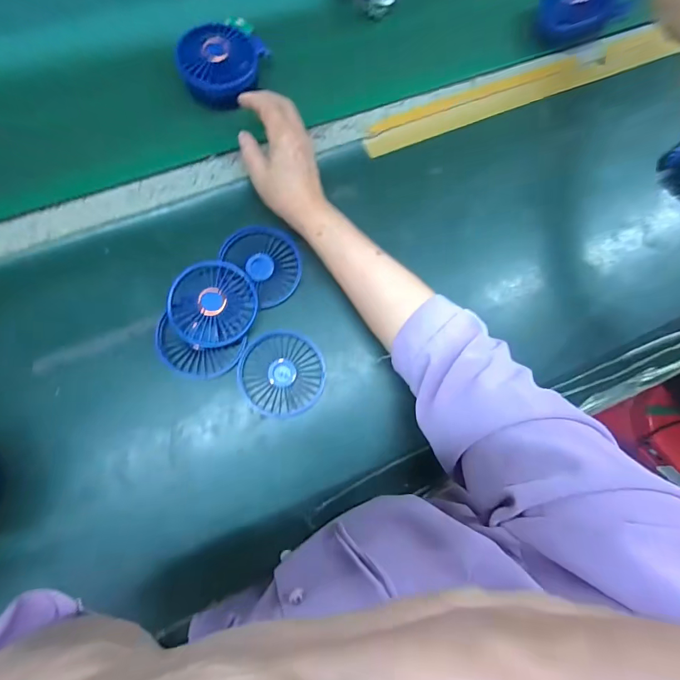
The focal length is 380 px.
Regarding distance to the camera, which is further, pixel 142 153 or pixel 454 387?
pixel 142 153

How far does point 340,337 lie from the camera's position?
416 millimetres

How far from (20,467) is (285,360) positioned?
289 millimetres

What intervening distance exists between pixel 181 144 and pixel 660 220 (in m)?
0.97

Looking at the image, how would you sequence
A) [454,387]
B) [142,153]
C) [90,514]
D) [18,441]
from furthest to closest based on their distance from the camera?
[142,153]
[90,514]
[18,441]
[454,387]

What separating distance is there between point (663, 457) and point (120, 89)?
4.265 feet

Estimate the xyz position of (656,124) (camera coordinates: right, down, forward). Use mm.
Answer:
(392, -267, 476)

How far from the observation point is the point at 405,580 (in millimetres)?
233

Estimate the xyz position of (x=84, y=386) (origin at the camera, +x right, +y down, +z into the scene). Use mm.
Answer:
(-287, 52, 431)

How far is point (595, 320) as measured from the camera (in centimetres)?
45.9

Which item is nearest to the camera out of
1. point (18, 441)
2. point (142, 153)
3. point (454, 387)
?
point (454, 387)

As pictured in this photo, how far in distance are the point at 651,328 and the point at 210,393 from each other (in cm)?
50.7

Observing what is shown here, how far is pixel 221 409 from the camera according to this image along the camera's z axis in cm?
39.9

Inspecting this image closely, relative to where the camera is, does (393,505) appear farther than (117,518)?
No

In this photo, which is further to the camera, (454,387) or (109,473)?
(109,473)

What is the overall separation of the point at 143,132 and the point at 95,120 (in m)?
0.09

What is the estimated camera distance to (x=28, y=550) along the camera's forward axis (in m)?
0.40

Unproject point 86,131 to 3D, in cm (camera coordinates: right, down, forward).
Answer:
(-54.4, -44.9, 82.6)

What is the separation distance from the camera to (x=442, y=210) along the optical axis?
0.46 metres

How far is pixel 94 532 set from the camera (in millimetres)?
447

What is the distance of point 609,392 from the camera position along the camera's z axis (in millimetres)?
444

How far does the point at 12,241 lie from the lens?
393 mm
